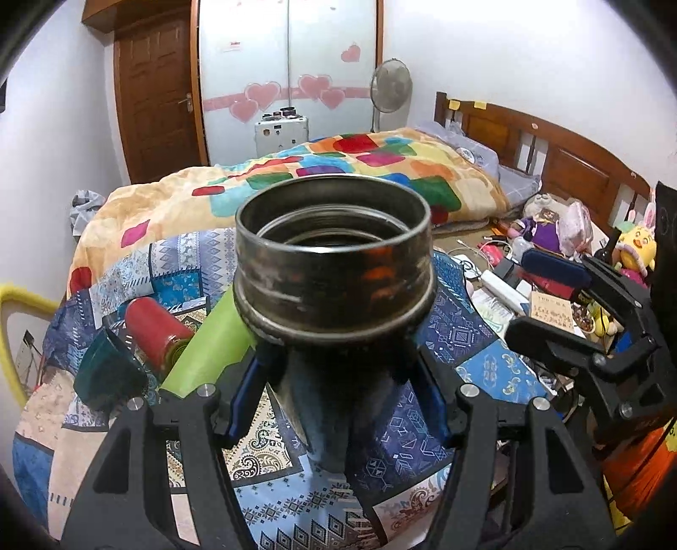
The spot at (471, 236) has a depth from the camera of 82.8 cm.
In camera coordinates, the spot at (412, 148) has a depth of 97.2 cm.
The spot at (419, 268) and the spot at (471, 236) sit about 89.7 cm from each other.
